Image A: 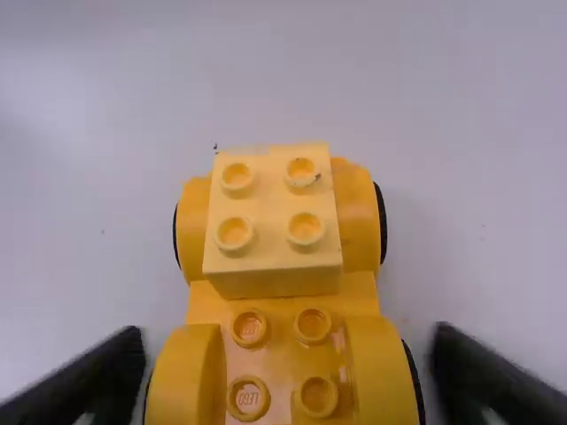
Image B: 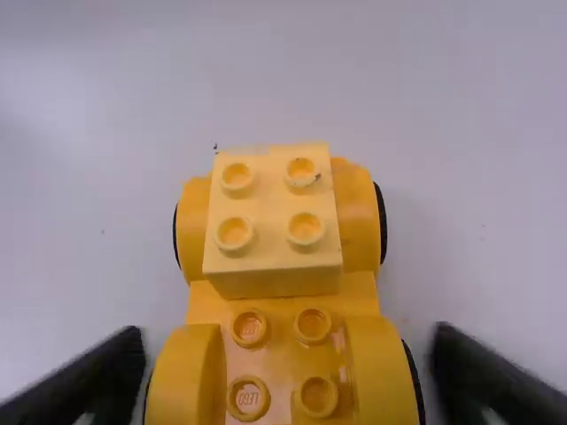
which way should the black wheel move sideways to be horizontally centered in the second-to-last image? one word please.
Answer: left
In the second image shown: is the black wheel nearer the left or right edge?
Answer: right
